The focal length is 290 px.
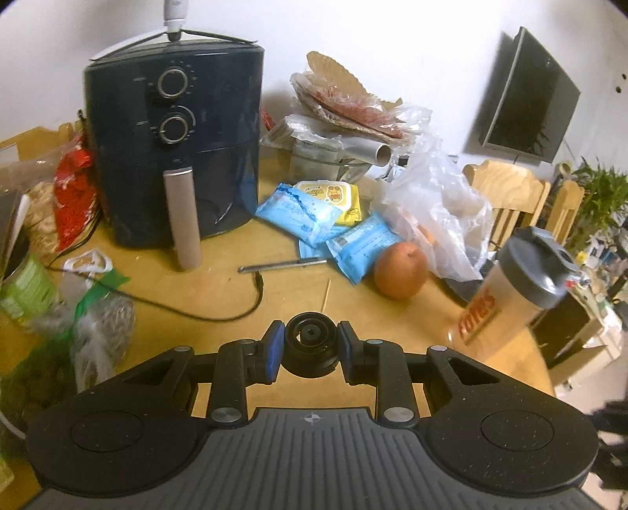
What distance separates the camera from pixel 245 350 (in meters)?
0.102

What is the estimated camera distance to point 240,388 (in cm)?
7.2

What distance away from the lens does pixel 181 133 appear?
0.265 meters

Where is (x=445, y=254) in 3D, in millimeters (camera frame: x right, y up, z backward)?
(178, 14, -368)

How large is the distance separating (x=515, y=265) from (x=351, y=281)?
0.213 metres

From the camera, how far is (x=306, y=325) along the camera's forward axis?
0.450 feet

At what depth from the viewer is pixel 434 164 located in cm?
39.3

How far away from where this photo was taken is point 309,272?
381 millimetres

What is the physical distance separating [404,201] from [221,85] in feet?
0.920

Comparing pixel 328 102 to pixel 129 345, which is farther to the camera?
pixel 328 102

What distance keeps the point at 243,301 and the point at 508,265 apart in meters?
0.280

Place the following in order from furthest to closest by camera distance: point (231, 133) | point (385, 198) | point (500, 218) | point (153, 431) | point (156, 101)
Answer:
point (500, 218) > point (385, 198) > point (231, 133) > point (156, 101) > point (153, 431)

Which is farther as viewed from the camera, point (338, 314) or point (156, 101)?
point (338, 314)

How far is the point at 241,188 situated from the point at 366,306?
8.82 inches

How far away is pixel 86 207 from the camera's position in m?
0.308

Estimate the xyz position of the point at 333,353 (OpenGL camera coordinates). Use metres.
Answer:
(0.008, -0.040, -0.129)

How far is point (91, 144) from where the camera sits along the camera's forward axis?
0.240 m

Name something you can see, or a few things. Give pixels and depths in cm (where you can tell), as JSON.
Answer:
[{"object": "yellow wipe pack", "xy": [334, 196], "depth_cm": 42.6}, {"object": "loose black cable", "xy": [205, 318]}, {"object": "shaker bottle", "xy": [518, 298], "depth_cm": 21.3}, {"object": "wooden table", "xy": [353, 310], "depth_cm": 34.3}, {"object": "russet fruit", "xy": [400, 270], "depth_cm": 34.2}, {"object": "dark air fryer", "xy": [173, 145], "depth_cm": 27.1}]
